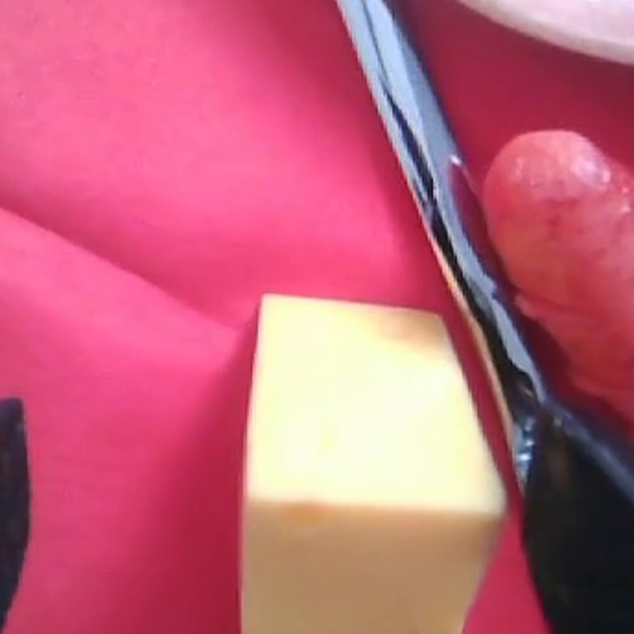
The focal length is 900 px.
what in-plane offset gets the end effector aligned with the cheese in the wrist cam view
11 millimetres to the right and 1 millimetre down

What about the cloth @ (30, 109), within 100 millimetres of the jaw tips?
a: Yes
b: No
a

